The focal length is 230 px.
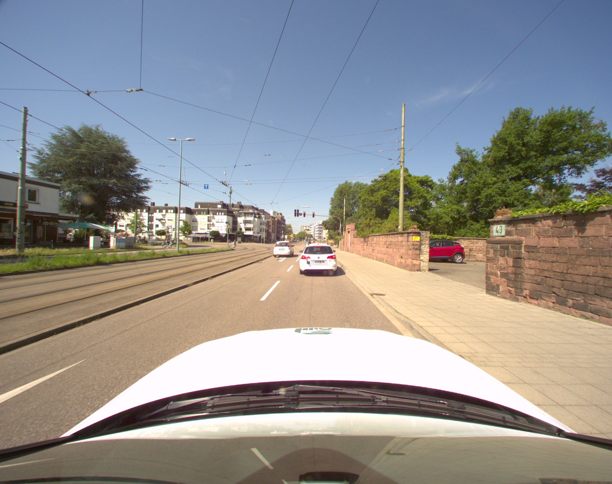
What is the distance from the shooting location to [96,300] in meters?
5.75

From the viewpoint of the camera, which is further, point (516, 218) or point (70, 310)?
point (516, 218)

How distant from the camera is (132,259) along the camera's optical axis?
14.3 m

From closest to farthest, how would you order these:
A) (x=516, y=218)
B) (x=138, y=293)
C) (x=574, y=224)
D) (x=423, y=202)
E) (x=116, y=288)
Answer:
(x=574, y=224), (x=516, y=218), (x=138, y=293), (x=116, y=288), (x=423, y=202)

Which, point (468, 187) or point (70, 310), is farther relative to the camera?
point (468, 187)

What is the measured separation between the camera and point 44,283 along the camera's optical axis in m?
7.46

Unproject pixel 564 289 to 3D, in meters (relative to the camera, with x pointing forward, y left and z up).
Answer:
(4.55, -5.06, -0.96)

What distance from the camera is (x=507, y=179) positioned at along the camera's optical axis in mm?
27508

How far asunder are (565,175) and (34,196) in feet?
199

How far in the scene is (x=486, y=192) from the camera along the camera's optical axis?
24.7 meters

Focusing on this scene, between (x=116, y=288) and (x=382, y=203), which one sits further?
(x=382, y=203)

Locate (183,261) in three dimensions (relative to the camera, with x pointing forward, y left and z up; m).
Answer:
(15.44, 8.55, -1.42)

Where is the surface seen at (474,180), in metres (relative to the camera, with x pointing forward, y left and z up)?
(26.25, -18.78, 6.77)

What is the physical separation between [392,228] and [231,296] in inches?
577

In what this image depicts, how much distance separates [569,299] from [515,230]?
1814mm

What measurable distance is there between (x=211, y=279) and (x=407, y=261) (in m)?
9.18

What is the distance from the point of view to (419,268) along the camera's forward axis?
1145 cm

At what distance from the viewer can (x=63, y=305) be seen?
5214 millimetres

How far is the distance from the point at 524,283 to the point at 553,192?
1049 inches

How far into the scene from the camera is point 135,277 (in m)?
9.22

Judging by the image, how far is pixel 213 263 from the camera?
14706 mm

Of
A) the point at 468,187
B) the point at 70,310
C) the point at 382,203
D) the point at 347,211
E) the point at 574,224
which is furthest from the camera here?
the point at 347,211

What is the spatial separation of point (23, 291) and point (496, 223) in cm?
1323
